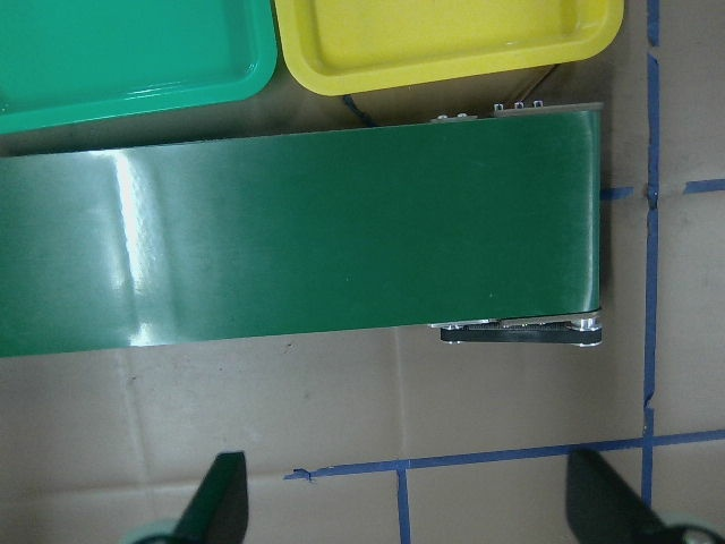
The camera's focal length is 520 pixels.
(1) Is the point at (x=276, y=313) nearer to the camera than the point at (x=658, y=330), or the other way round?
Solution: The point at (x=276, y=313)
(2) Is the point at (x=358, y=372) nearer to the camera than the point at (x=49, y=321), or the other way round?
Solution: The point at (x=49, y=321)
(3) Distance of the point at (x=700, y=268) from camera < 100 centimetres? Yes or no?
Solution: Yes
